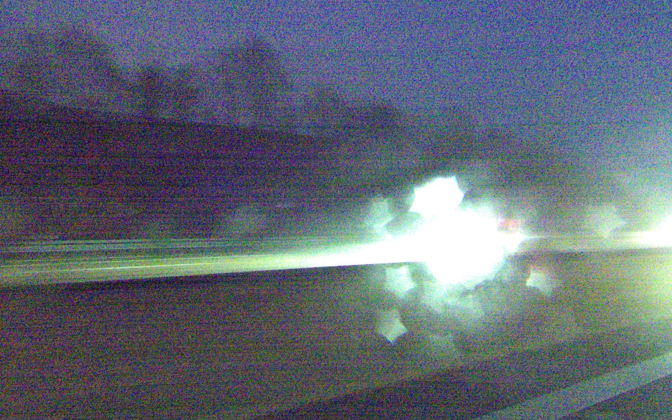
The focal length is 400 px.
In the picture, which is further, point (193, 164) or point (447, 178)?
point (447, 178)

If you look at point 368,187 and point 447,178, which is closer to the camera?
point 368,187

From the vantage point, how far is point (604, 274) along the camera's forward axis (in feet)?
18.5

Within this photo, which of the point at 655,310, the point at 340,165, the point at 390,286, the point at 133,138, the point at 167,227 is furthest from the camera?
the point at 340,165

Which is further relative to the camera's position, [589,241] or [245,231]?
[245,231]

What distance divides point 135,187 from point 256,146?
47.1 ft

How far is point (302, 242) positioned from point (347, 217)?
7.18 m

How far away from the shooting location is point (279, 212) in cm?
3373

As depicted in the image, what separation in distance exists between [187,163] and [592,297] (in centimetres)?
3499

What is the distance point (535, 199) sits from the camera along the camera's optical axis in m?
43.5

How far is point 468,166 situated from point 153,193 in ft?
140

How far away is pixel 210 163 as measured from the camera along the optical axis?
36.8 m

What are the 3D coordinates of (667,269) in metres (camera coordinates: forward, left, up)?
(6.56, -5.59, -0.96)

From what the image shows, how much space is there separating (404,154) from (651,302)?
46232 mm

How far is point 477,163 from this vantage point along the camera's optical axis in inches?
2298

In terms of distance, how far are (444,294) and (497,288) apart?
83cm

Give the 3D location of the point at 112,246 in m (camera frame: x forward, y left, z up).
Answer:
(24.16, 13.28, -2.06)

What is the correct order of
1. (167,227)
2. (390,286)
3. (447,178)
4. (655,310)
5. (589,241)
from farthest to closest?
(447,178) > (167,227) > (589,241) > (655,310) > (390,286)

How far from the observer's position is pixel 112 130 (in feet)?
111

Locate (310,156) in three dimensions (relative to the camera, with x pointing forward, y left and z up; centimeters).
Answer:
(4362, 272, 557)

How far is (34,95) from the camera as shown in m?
33.1

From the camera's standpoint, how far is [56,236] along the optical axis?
21429 millimetres

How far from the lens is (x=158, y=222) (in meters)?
28.0
